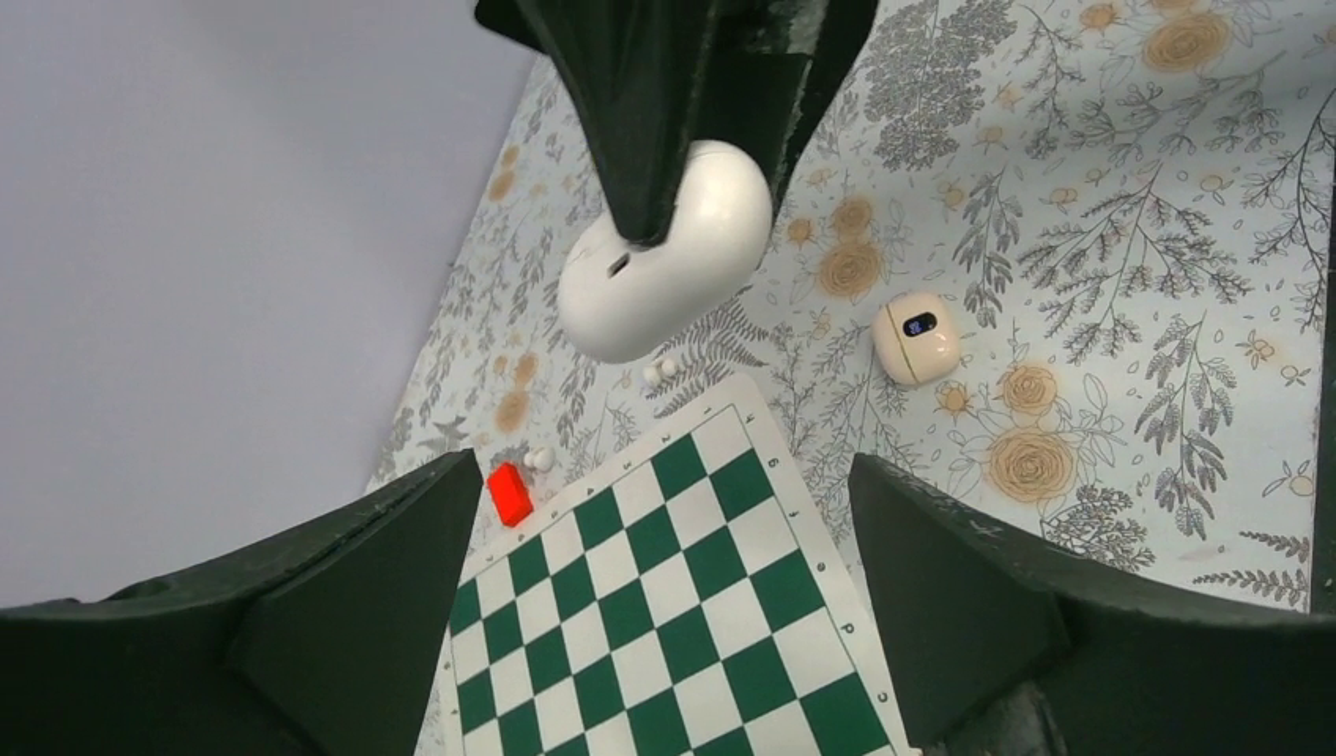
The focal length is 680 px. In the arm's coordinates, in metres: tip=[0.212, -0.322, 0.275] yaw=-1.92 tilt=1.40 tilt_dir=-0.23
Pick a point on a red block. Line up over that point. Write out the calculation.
Red block: at (508, 489)
Going straight down, the gripper lands at: (956, 626)
Error right in the picture ≈ -0.321 m
Error up in the picture ≈ 0.130 m
Picture right, in the arm's axes = (cos(yaw), sin(yaw)) = (cos(-1.92), sin(-1.92)) = (-0.342, -0.940)
Picture up, in the arm's axes = (-sin(yaw), cos(yaw)) = (0.940, -0.342)
Move = error right × picture right + error up × picture up = -0.321 × (-0.342, -0.940) + 0.130 × (0.940, -0.342) = (0.232, 0.257) m
New position = tip + move = (0.212, -0.322) + (0.232, 0.257) = (0.444, -0.065) m
Distance to move = √(0.232² + 0.257²) = 0.346 m
Lined up before the move (within 0.02 m)? 0.346 ≥ 0.02, so no
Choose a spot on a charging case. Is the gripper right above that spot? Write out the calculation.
Charging case: at (637, 292)
Going straight down, the gripper lands at: (956, 626)
Error right in the picture ≈ 0.005 m (as if seen from straight overhead; perspective puts the point's pixel left of the landing spot)
Error up in the picture ≈ 0.037 m
Picture right, in the arm's axes = (cos(yaw), sin(yaw)) = (cos(-1.92), sin(-1.92)) = (-0.342, -0.940)
Picture up, in the arm's axes = (-sin(yaw), cos(yaw)) = (0.940, -0.342)
Move = error right × picture right + error up × picture up = 0.005 × (-0.342, -0.940) + 0.037 × (0.940, -0.342) = (0.033, -0.017) m
New position = tip + move = (0.212, -0.322) + (0.033, -0.017) = (0.245, -0.339) m
Distance to move = √(0.033² + (-0.017)²) = 0.037 m
Lined up (within 0.02 m)? 0.037 ≥ 0.02, so no
